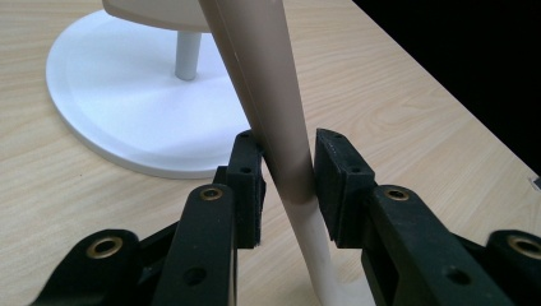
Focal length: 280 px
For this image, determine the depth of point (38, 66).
22.2 centimeters
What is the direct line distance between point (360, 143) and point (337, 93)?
7.6 centimeters
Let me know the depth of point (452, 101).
45.5 centimeters
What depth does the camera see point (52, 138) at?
19.5 centimeters
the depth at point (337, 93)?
34.7 centimeters
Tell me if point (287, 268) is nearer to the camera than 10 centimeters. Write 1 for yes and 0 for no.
0
